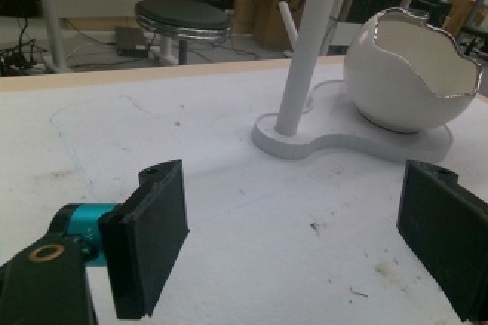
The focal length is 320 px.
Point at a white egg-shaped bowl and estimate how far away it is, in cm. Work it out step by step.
Pixel: (411, 77)
Opposite edges: (362, 29), (451, 119)
Size in the image = sqrt((451 - 362)**2 + (119 - 29)**2) = 127 px
Physical size ~ 12.3 cm
Depth = focal length * physical size / size in the image = 320 * 12.3 / 127 = 31.0 cm
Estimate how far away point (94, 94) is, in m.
0.303
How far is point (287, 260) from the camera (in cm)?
19.8
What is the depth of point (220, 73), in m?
0.404
